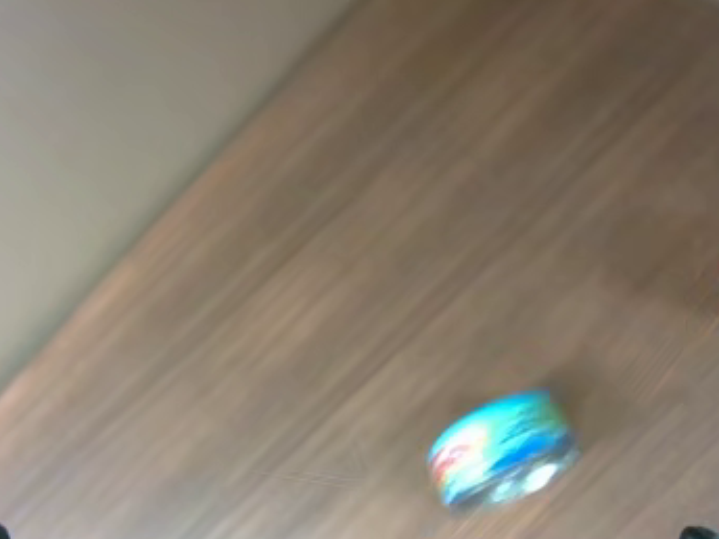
[request] Which sits in front relative to the camera, the point at (197, 454) or the point at (302, 99)?
[reply] point at (197, 454)
[request] Find the depth of the point at (180, 245). In m, please. Number only.
[reply] 0.577
[request] Depth to the point at (446, 178), please. In m, please. Number only.
[reply] 0.515
[request] Are the camera and the point at (475, 120) separated by more than 1 metre? Yes or no?
[reply] No.
